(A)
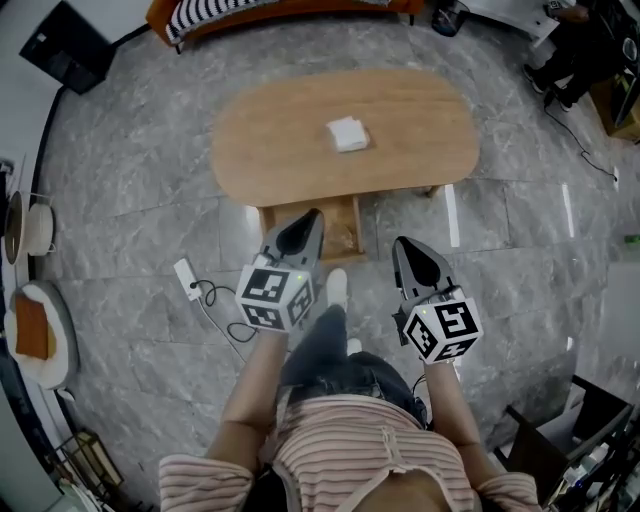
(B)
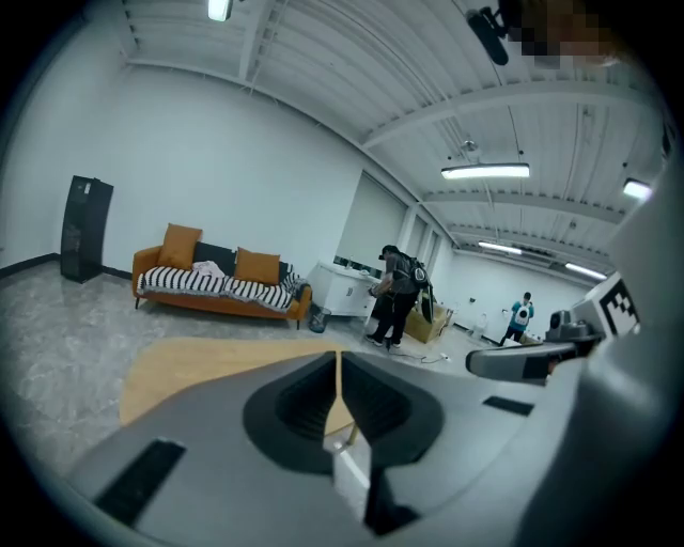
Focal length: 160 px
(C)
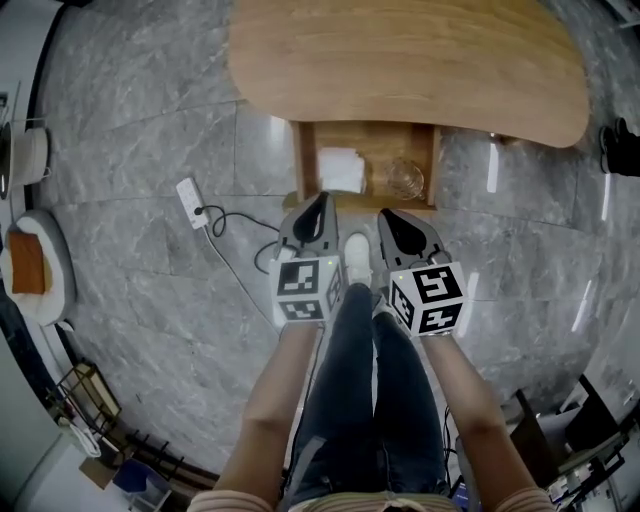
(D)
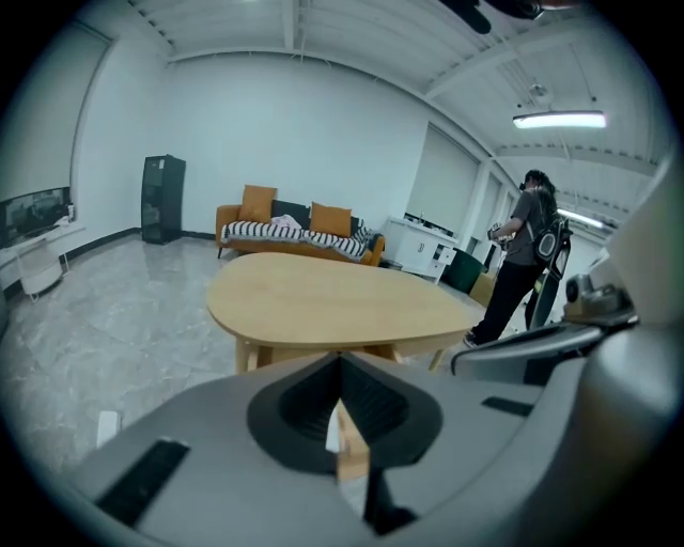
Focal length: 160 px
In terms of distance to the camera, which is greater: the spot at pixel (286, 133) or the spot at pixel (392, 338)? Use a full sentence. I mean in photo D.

Between the spot at pixel (286, 133) and the spot at pixel (392, 338), the object deeper in the scene is the spot at pixel (286, 133).

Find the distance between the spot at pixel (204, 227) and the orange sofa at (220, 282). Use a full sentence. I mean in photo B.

The direct distance between the spot at pixel (204, 227) and the orange sofa at (220, 282) works out to 0.8 m.

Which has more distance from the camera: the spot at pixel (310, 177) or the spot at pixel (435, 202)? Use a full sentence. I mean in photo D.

Out of the spot at pixel (435, 202) and the spot at pixel (310, 177), the one further from the camera is the spot at pixel (435, 202).

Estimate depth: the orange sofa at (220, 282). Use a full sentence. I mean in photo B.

The distance between the camera and the orange sofa at (220, 282) comes out to 1.3 m.

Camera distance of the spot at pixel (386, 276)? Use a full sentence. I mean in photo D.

The distance from the camera to the spot at pixel (386, 276) is 0.8 m.

